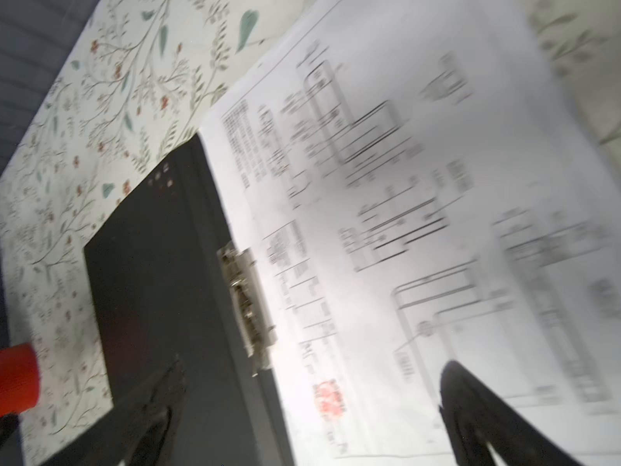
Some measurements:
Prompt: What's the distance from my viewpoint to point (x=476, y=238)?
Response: About 13.6 cm.

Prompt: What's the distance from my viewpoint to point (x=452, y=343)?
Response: About 14.1 cm.

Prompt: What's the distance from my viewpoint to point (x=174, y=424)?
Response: About 8.7 cm.

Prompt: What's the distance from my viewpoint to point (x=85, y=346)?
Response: About 36.5 cm.

